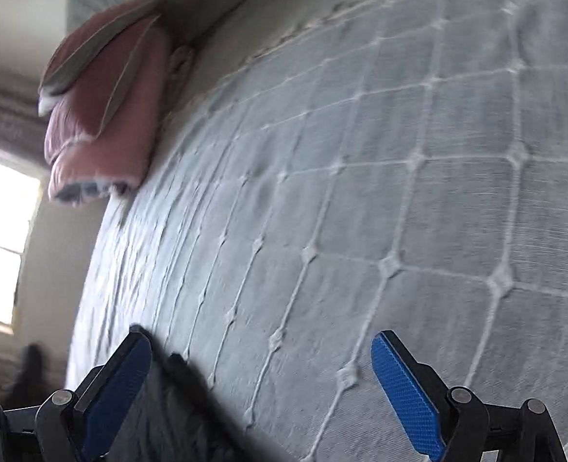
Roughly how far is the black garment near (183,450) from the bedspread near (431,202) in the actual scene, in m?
0.268 meters

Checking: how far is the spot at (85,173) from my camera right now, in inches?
27.6 inches

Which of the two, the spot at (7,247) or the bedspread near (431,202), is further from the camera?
the spot at (7,247)

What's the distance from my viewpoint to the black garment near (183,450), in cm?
19.8 centimeters

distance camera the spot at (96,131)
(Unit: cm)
60.8 centimeters

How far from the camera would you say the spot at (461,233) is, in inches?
5.2 inches

